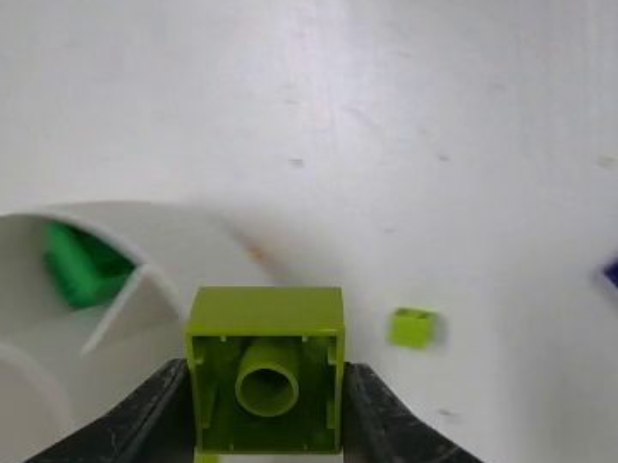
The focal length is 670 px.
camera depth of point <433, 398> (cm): 28.7
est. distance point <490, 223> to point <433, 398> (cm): 7.9
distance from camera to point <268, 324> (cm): 13.1
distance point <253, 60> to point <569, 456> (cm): 21.5
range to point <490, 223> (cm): 27.4
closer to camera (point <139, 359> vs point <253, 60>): point <139, 359>
